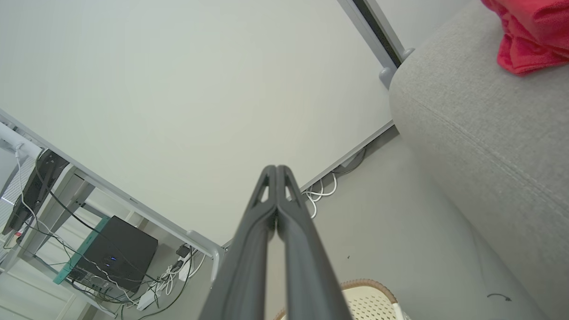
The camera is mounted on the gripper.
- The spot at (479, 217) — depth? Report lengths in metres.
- Roughly 0.28 m.
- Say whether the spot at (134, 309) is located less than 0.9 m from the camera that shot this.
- No.
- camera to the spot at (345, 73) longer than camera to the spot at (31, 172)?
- No.
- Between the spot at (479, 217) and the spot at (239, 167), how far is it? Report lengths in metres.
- Roughly 0.69 m.
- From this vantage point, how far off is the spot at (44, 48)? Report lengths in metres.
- Roughly 0.59 m.
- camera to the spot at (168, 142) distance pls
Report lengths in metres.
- Roughly 0.77 m.
